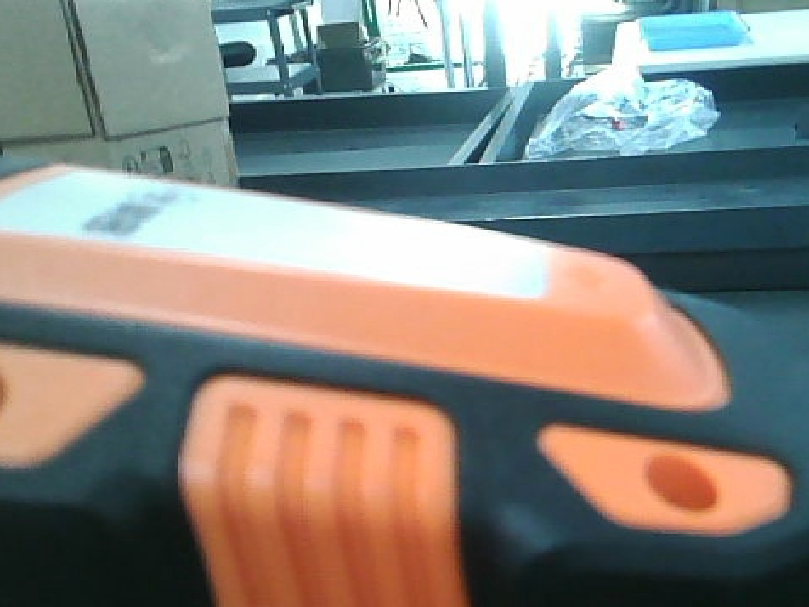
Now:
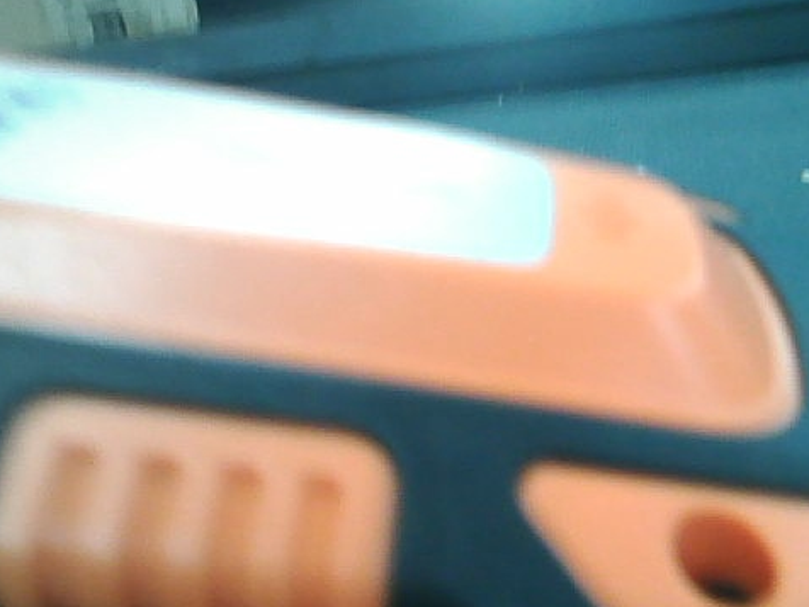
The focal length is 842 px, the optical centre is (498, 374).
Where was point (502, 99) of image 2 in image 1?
hidden
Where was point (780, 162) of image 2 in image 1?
hidden
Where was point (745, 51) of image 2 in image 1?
[707, 284]
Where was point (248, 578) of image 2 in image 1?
moved
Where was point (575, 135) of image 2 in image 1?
hidden
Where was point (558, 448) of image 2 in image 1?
moved
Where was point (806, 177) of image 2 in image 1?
hidden
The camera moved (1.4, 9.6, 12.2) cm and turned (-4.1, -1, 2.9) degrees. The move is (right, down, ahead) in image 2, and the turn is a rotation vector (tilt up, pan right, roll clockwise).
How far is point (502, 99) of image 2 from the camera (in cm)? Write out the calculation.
Same point in image 1: hidden, so can't triangulate
Depth by eye ≈ 66.2 cm
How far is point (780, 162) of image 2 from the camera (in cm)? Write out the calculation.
Same point in image 1: hidden, so can't triangulate
Depth by eye ≈ 48.9 cm
